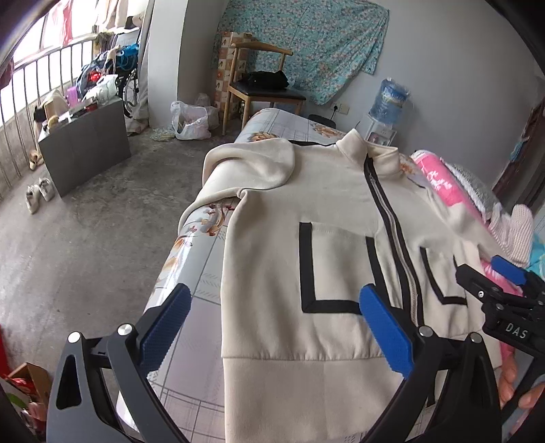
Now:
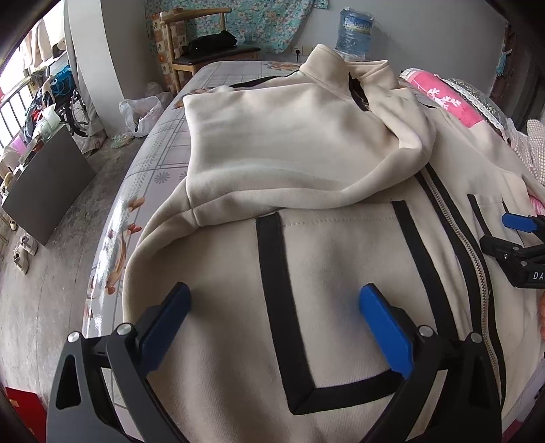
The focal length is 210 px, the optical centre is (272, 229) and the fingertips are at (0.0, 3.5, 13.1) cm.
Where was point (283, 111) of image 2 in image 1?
[320, 171]
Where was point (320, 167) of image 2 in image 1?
[333, 212]
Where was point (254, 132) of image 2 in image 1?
[304, 182]
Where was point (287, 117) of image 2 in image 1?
[321, 176]
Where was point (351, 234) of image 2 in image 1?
[342, 241]
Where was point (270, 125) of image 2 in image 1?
[311, 180]
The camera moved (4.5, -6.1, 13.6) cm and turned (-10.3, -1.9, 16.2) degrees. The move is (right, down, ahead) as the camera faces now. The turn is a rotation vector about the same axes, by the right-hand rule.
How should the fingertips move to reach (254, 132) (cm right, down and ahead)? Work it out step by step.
In image 1: (304, 182)
Lens distortion: small
With the camera's turn undone = (304, 182) rotated by (10.3, 1.9, -16.2) degrees = (292, 132)
Disparity in x = 292 - 254 = 38 px
Pixels from centre = 292 - 272 = 20 px
Depth = (focal length × move right - pixels from centre × move ahead) / disparity = (210 × 4.5 - 20 × 13.6) / 38 = (945 - 272) / 38 = 673 / 38 = 17.7 cm
Right of the camera ≈ -1.7 cm
Down from the camera ≈ -8.9 cm
From the fingertips = (right, down, depth) - fingertips = (-1.7, -8.9, 17.7) - (0.0, 3.5, 13.1) = (-1.7, -12.4, 4.6) cm
Would closing now pinch that exact spot? no
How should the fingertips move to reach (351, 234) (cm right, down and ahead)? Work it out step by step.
In image 1: (342, 241)
Lens distortion: small
With the camera's turn undone = (342, 241) rotated by (10.3, 1.9, -16.2) degrees = (346, 182)
Disparity in y = 182 - 234 = -52 px
Pixels from centre = 182 - 229 = -47 px
Depth = (focal length × move down - pixels from centre × move ahead) / disparity = (210 × (-6.1) - (-47) × 13.6) / (-52) = (-1281 - (-639.2)) / (-52) = -641.8 / (-52) = 12.3 cm
Right of the camera ≈ 4.8 cm
Down from the camera ≈ 0.3 cm
From the fingertips = (right, down, depth) - fingertips = (4.8, 0.3, 12.3) - (0.0, 3.5, 13.1) = (4.8, -3.2, -0.8) cm
Would closing now pinch that exact spot? no
